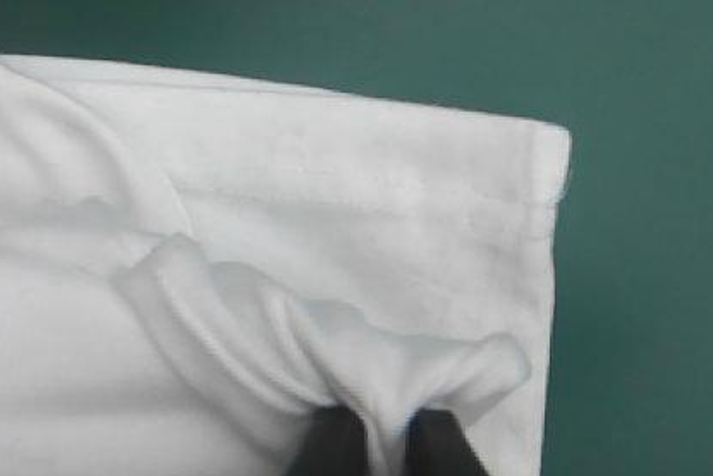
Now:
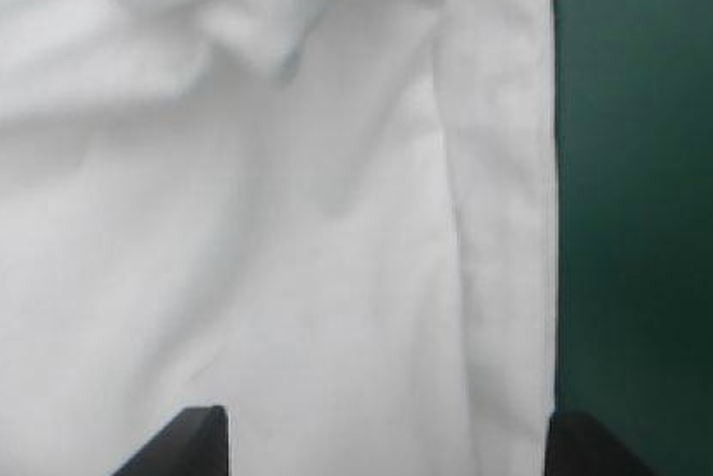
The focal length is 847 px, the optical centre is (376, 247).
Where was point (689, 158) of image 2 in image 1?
[655, 432]
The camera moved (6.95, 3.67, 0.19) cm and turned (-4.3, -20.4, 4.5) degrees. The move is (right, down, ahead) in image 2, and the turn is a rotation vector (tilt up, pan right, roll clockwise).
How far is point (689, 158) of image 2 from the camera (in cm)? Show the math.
In image 1: (655, 432)
Lens distortion: small
With the camera's turn undone = (655, 432) rotated by (4.3, 20.4, -4.5) degrees = (1060, 358)
Disparity in x = 1060 - 689 = 371 px
Pixels from centre = 1060 - 376 = 684 px
Depth = (focal length * move right - pixels from centre * move ahead) / disparity = (847 * 6.95 - 684 * 0.19) / 371 = (5886.65 - 129.96) / 371 = 5756.69 / 371 = 15.5 cm
